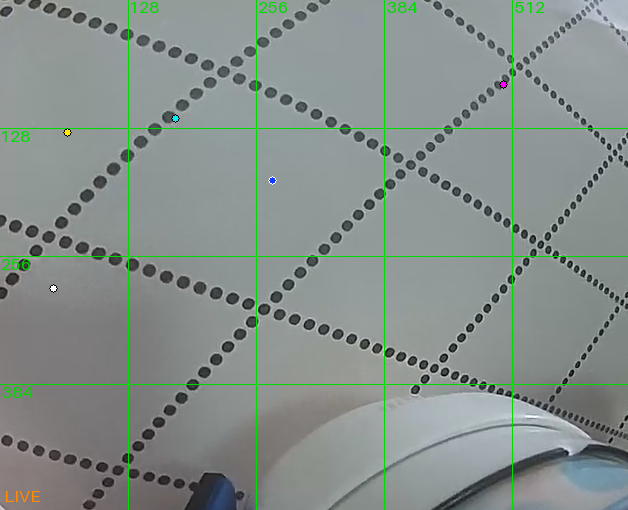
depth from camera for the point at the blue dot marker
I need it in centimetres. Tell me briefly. Depth: 14.0 cm.
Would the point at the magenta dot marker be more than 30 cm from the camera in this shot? no
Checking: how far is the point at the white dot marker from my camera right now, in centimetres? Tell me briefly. About 12.0 cm from the camera.
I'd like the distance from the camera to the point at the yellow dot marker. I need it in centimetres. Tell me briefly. Estimated at 11.9 cm.
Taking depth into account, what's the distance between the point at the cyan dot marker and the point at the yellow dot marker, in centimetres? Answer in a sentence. The distance is about 2.9 cm.
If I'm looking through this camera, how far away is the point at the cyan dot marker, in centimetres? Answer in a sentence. It's 12.9 cm away.
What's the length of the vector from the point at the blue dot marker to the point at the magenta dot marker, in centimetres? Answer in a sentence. The distance is about 9.1 cm.
